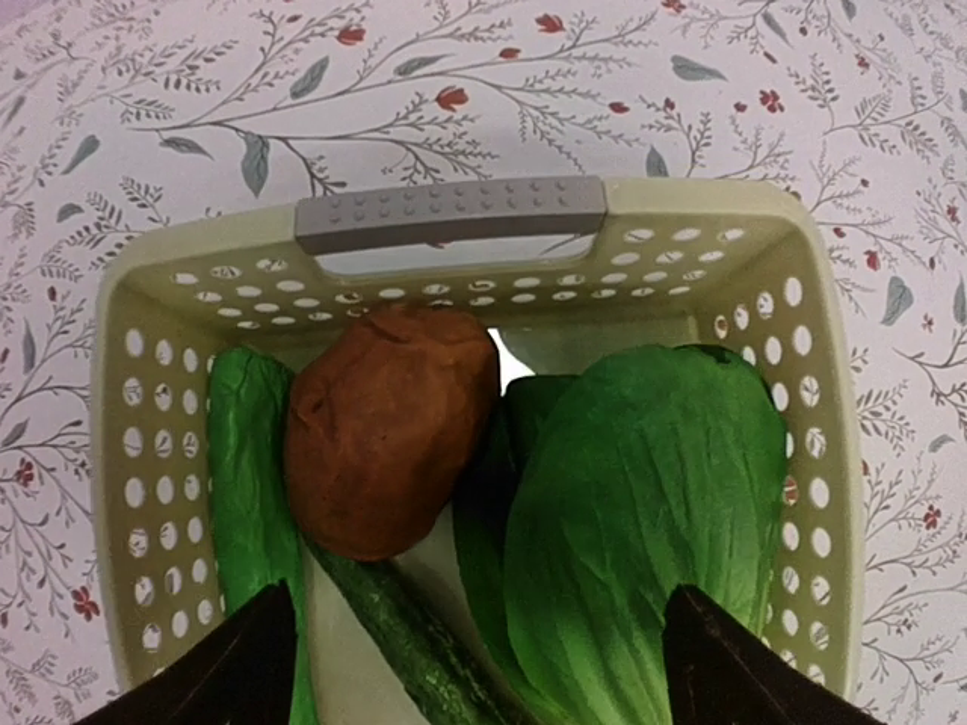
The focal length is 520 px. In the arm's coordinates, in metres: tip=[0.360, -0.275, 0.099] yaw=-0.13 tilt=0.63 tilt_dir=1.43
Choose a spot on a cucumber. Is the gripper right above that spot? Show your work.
Cucumber: pixel (447, 686)
Where the gripper would land: (480, 558)
Gap right in the picture ~ -0.011 m
Gap up in the picture ~ -0.047 m
Picture right, in the arm's axes = (cos(yaw), sin(yaw)) = (cos(-0.13), sin(-0.13)) = (0.992, -0.130)
Picture up, in the arm's axes = (-sin(yaw), cos(yaw)) = (0.130, 0.992)
Move = gap right * picture right + gap up * picture up = -0.011 * (0.992, -0.130) + (-0.047) * (0.130, 0.992) = (-0.017, -0.045) m
Goal = tip + move = (0.360, -0.275) + (-0.017, -0.045) = (0.343, -0.320) m
Length of the move = sqrt((-0.017)**2 + (-0.045)**2) = 0.048 m
Lined up (within 0.02 m)? 0.048 >= 0.02, so no
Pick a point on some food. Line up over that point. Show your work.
Food: pixel (390, 408)
Where the gripper would land: (480, 558)
Gap right in the picture ~ -0.025 m
Gap up in the picture ~ 0.045 m
Picture right, in the arm's axes = (cos(yaw), sin(yaw)) = (cos(-0.13), sin(-0.13)) = (0.992, -0.130)
Picture up, in the arm's axes = (-sin(yaw), cos(yaw)) = (0.130, 0.992)
Move = gap right * picture right + gap up * picture up = -0.025 * (0.992, -0.130) + 0.045 * (0.130, 0.992) = (-0.019, 0.048) m
Goal = tip + move = (0.360, -0.275) + (-0.019, 0.048) = (0.341, -0.227) m
Length of the move = sqrt((-0.019)**2 + 0.048**2) = 0.052 m
Lined up already (within 0.02 m)? 0.052 >= 0.02, so no
